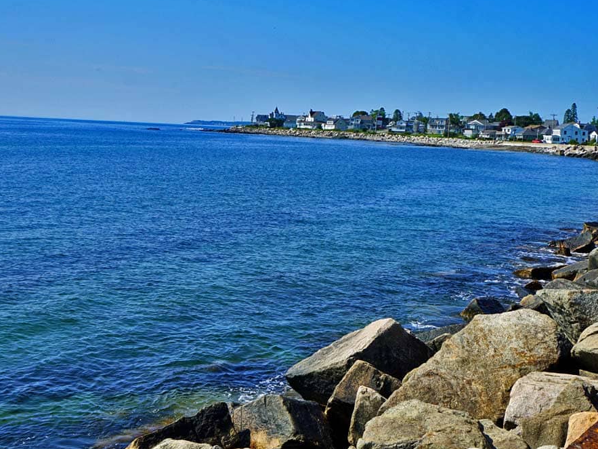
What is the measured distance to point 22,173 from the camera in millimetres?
53955

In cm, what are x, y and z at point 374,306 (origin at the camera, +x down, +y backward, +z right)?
(203, -1720, 186)

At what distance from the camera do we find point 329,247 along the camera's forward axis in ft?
81.9

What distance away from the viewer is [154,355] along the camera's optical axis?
13403 mm

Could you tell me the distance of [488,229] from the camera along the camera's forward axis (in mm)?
30987

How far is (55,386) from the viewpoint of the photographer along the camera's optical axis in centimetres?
1195

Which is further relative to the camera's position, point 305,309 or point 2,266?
point 2,266

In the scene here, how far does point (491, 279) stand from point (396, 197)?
24145mm

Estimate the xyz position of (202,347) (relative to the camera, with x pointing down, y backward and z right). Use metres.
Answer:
(2.44, -13.90, -1.92)

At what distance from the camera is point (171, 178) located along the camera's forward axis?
55.2 metres

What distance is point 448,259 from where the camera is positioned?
2355 cm

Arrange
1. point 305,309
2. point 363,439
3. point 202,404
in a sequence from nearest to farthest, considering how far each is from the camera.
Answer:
point 363,439 < point 202,404 < point 305,309

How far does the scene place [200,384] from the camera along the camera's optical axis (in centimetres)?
1210

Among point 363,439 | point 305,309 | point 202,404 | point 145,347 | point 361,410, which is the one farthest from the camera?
point 305,309

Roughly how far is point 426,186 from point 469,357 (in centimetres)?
4637

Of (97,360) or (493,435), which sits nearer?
(493,435)

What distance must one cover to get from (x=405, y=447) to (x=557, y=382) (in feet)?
6.40

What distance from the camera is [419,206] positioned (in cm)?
3946

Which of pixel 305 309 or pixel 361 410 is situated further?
pixel 305 309

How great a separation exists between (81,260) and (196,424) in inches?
532

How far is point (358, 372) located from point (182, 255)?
1383cm

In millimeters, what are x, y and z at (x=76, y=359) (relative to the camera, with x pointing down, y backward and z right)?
(2515, -13095, -4139)

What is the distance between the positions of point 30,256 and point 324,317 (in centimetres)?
1051
